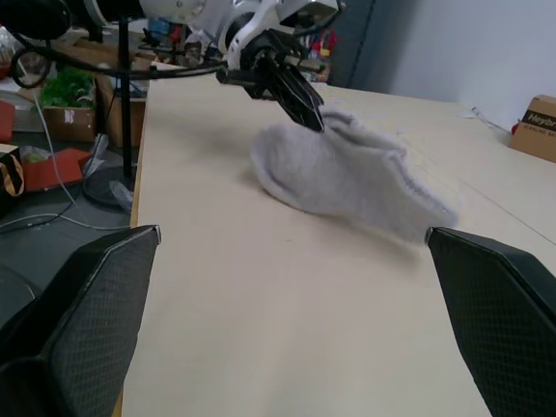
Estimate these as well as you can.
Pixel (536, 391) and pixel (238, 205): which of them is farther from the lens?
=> pixel (238, 205)
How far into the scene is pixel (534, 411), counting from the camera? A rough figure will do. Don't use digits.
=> six centimetres
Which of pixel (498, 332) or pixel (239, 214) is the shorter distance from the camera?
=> pixel (498, 332)
